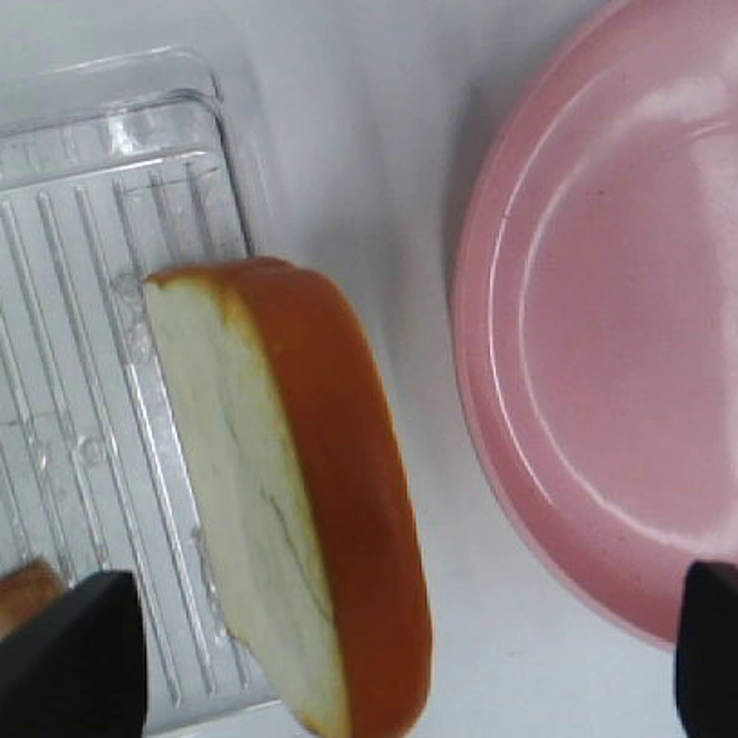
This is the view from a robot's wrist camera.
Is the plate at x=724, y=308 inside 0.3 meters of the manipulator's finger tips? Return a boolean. true
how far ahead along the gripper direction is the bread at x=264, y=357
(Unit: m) approximately 0.043 meters
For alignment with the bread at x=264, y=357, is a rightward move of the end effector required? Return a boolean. false
